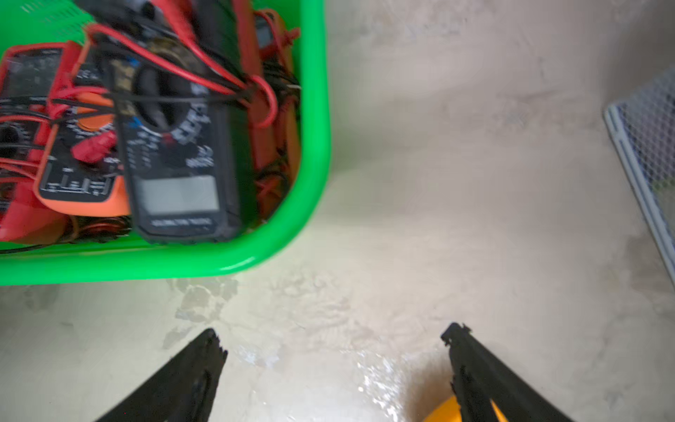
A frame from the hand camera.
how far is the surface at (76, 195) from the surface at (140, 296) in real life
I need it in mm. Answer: 119 mm
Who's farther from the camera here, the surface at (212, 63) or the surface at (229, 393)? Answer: the surface at (229, 393)
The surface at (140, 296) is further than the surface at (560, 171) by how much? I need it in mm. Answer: 50 mm
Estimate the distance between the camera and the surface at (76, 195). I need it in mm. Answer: 175 mm
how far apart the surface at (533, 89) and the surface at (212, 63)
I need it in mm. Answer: 260 mm
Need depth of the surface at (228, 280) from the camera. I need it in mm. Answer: 233 mm
